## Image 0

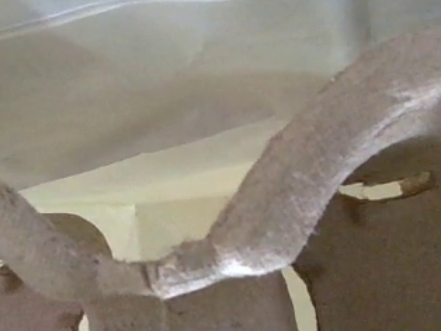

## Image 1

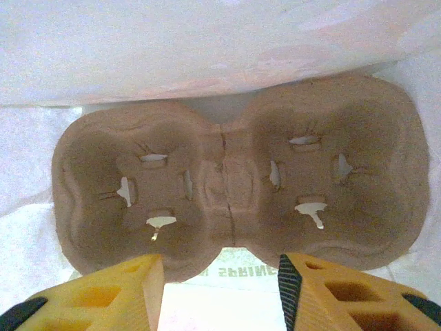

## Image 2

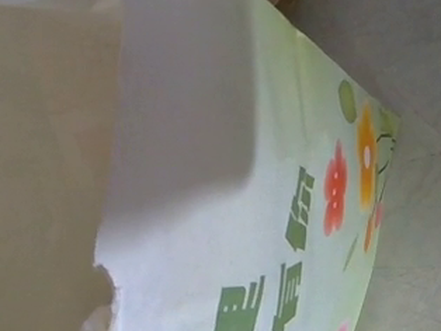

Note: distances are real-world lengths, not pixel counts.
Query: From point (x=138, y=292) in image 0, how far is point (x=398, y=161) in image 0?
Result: 0.05 m
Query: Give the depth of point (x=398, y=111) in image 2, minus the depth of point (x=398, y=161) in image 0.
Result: 0.23 m
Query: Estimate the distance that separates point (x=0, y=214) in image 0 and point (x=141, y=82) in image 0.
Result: 0.04 m
